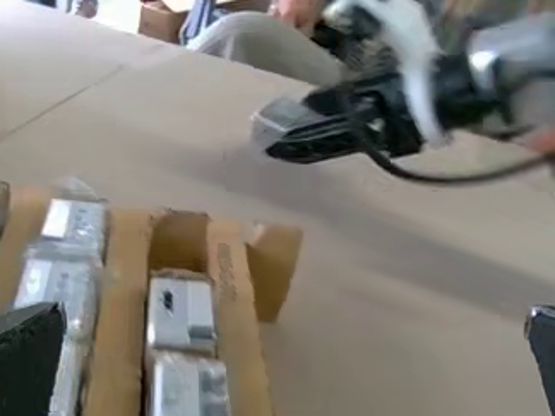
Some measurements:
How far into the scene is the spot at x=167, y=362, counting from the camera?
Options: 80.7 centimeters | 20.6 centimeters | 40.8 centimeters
20.6 centimeters
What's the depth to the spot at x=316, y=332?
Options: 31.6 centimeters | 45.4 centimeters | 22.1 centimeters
31.6 centimeters
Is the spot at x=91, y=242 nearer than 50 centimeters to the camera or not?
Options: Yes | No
Yes
